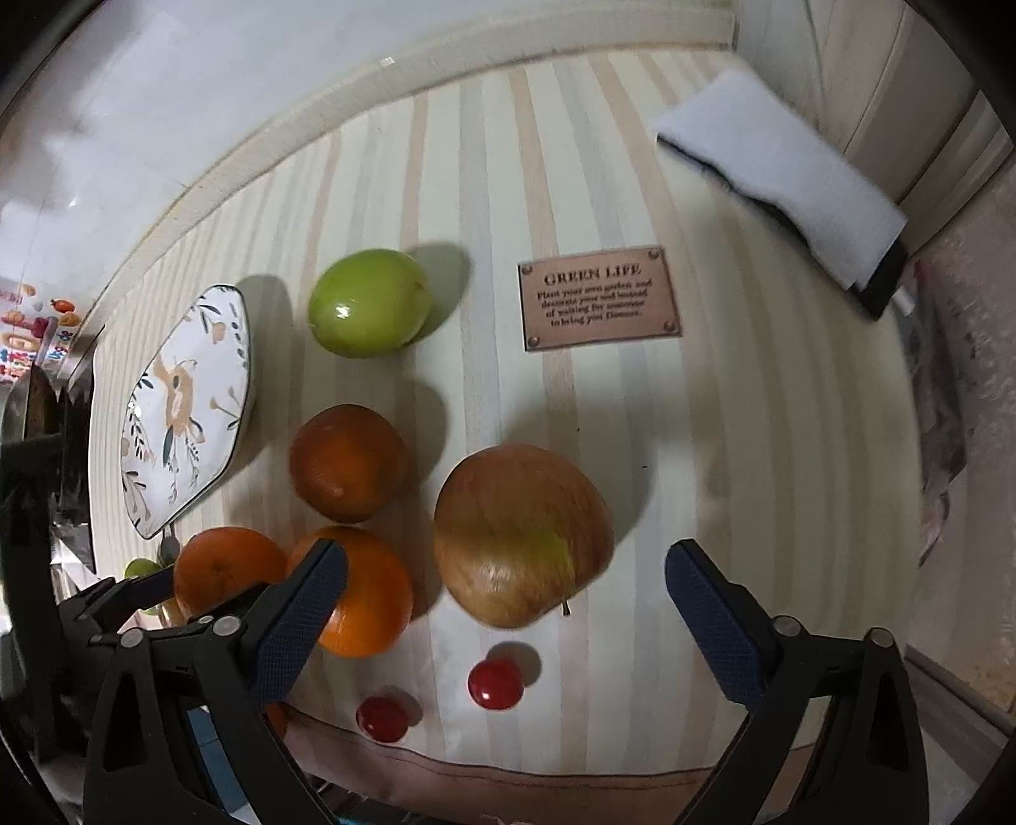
**How far would I have to move to get from the brownish apple near x=523, y=533 to the white cloth near x=781, y=184 in a straight line? Reply in plain English.**
The direct distance between the brownish apple near x=523, y=533 and the white cloth near x=781, y=184 works out to 0.209 m.

**Depth of the brownish apple near x=523, y=533 from the viewer? Reply in plain English.**
Looking through the camera, the brownish apple near x=523, y=533 is about 0.114 m away.

**Can I get the width of the brownish apple near x=523, y=533? Reply in plain English.**
The brownish apple near x=523, y=533 is roughly 0.059 m across.

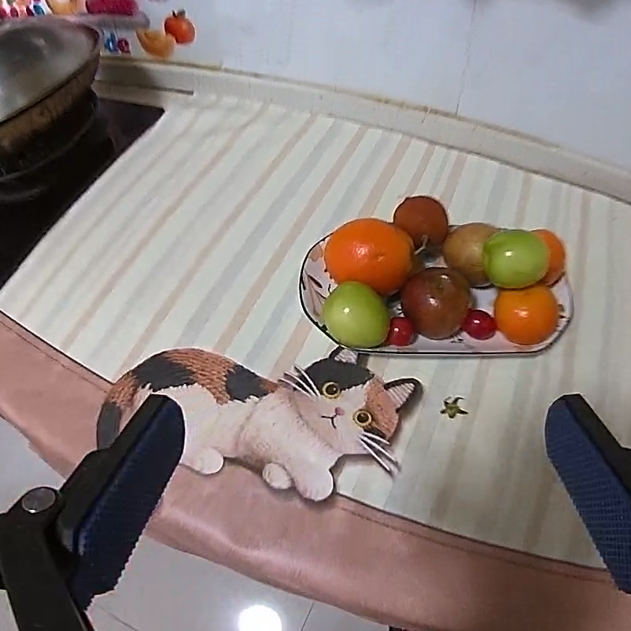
**How far would I have to move to get from the dark red apple near x=436, y=303 to the oval white plate near x=562, y=316 in a straight line? Reply in plain English.**
The direct distance between the dark red apple near x=436, y=303 and the oval white plate near x=562, y=316 works out to 0.141 m.

**Depth of the oval white plate near x=562, y=316 from the viewer? Reply in plain English.**
Looking through the camera, the oval white plate near x=562, y=316 is about 0.453 m away.

**Can I get the width of the dark red apple near x=436, y=303? Reply in plain English.**
The dark red apple near x=436, y=303 is roughly 0.061 m across.

